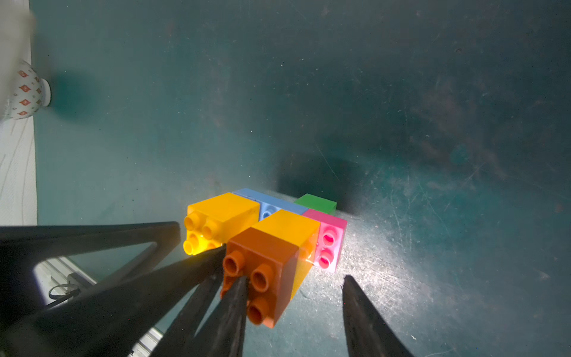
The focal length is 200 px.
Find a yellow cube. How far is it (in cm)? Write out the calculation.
Location: (219, 217)
Edges: (187, 231), (259, 207)
Size in pixels = √((259 - 187)² + (231 - 207)²) = 76 px
Real size ≈ 4.6 cm
Depth = focal length · real size / size in pixels = 200 · 4.6 / 76 = 12.1 cm
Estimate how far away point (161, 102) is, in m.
0.256
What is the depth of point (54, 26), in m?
0.330
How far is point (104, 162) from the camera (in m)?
0.315
